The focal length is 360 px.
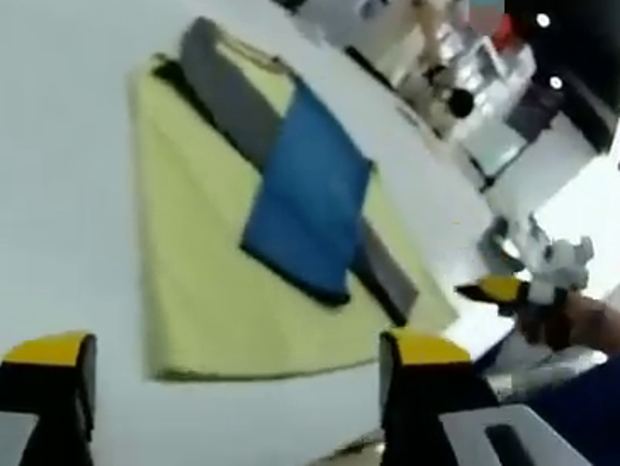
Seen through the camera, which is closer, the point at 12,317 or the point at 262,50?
the point at 12,317

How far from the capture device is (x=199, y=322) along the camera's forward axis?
0.528 feet

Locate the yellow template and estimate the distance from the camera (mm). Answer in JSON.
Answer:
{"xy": [192, 262], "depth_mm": 179}

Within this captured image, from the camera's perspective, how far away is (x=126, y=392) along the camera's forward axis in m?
0.118

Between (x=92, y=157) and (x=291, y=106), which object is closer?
(x=92, y=157)

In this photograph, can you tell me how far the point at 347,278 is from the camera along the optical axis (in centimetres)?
28.1

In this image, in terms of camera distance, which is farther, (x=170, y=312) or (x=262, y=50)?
(x=262, y=50)

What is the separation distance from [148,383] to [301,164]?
0.830ft

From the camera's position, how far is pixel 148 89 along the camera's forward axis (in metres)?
0.230

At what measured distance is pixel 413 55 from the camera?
58.87 inches

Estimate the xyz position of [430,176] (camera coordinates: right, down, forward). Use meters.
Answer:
(0.321, -0.138, 0.909)

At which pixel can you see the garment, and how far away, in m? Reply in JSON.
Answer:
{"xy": [311, 186], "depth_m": 0.323}

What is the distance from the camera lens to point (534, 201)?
16.343 ft

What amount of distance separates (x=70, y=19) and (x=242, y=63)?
0.745ft

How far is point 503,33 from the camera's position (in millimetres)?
4085

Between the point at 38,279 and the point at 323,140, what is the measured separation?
0.364 m

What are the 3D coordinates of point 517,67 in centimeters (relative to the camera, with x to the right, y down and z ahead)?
(320.1, -220.7, 430.7)

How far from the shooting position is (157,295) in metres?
0.152

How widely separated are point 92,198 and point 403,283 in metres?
0.294
